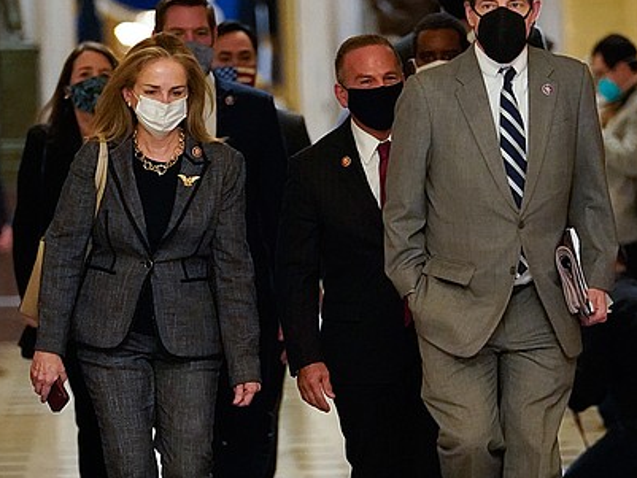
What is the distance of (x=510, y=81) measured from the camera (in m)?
10.2

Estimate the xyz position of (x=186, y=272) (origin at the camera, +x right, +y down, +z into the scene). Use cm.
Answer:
(-36, 9, 1067)

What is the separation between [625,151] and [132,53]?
24.0 feet

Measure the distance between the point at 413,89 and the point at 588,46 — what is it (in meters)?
31.7

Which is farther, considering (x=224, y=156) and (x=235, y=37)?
(x=235, y=37)

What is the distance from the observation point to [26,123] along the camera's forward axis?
30.2 m

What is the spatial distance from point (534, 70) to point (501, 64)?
143 millimetres

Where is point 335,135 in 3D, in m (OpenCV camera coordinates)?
(0.05, -0.29, 11.02)

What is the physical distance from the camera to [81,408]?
12706 millimetres

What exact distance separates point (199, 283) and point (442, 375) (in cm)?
84

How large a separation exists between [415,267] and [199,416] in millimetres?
885

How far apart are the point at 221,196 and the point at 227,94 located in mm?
2036

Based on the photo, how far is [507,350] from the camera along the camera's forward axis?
10.2 metres

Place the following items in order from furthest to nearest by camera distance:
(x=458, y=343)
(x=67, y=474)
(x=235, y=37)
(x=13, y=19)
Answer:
(x=13, y=19)
(x=67, y=474)
(x=235, y=37)
(x=458, y=343)

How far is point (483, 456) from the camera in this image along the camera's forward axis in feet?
33.6

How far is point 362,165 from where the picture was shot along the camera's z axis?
10949 mm

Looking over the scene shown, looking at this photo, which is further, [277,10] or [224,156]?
[277,10]

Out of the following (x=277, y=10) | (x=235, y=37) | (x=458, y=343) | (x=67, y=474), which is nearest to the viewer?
(x=458, y=343)

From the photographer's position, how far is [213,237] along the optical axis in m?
10.8

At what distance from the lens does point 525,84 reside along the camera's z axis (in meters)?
10.2

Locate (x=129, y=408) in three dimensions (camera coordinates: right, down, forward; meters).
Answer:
(-0.51, 0.46, 10.62)

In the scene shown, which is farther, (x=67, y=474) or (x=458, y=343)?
(x=67, y=474)

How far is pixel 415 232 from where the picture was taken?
401 inches
